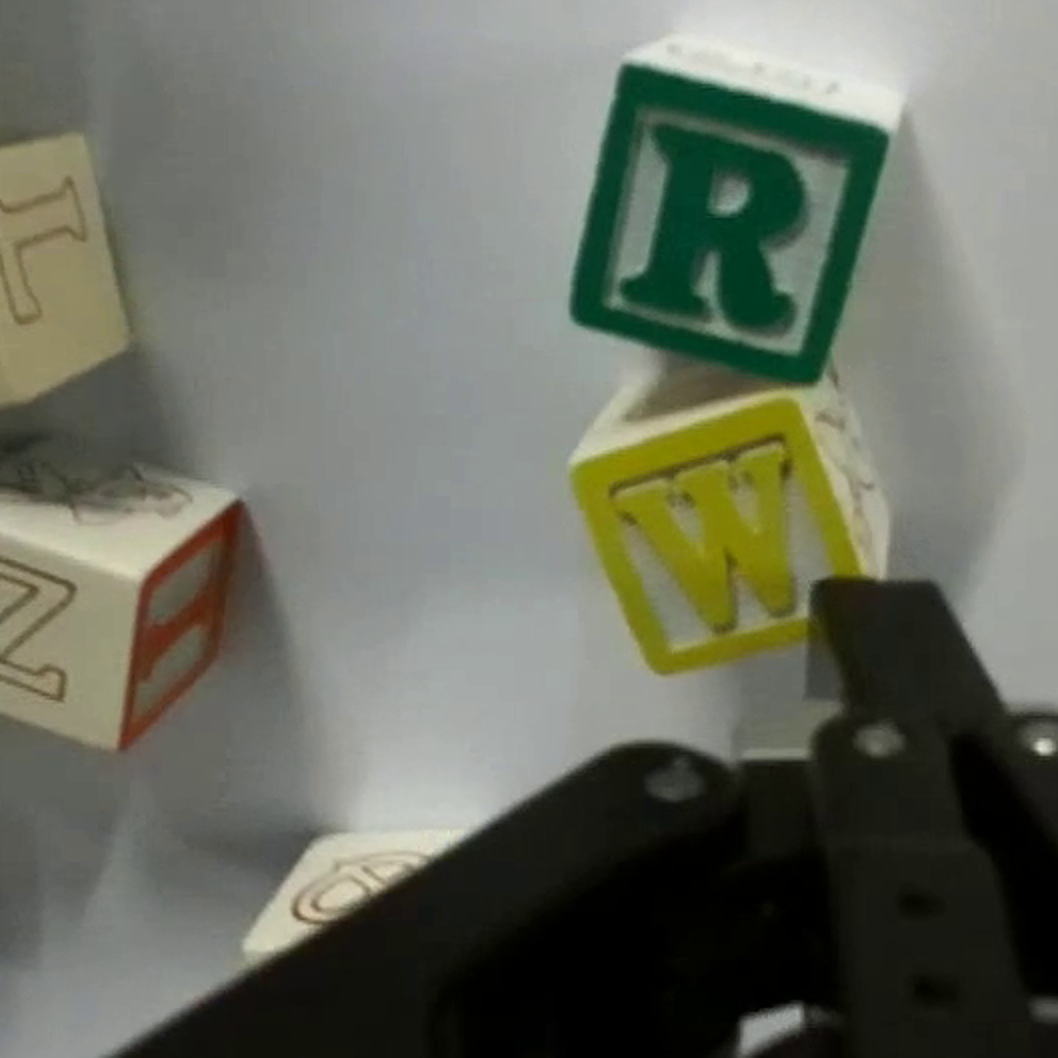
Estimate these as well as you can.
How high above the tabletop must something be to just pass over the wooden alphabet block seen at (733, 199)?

0.033 m

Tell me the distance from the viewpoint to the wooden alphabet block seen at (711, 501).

0.173 m

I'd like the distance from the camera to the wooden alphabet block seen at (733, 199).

0.160 m

